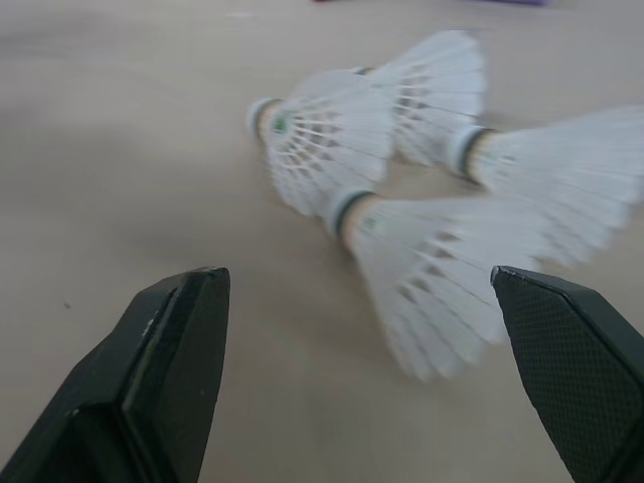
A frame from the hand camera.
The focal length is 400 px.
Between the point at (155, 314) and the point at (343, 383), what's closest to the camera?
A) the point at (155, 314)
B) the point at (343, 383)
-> A)
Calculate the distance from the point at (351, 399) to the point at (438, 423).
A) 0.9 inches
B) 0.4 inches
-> A)
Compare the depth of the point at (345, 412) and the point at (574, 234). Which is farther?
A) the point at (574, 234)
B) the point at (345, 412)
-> A)
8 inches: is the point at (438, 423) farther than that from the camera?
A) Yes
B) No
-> B)
